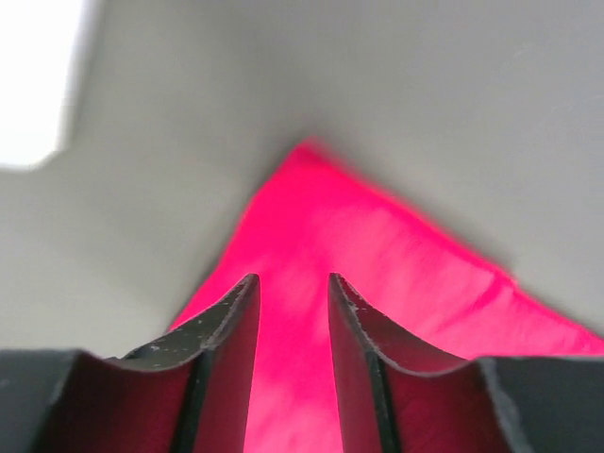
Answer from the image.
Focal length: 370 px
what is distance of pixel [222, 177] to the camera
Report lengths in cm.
19.7 cm, roughly.

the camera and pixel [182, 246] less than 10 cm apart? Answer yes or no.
No.

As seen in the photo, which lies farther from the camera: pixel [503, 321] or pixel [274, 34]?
I'd go with pixel [503, 321].

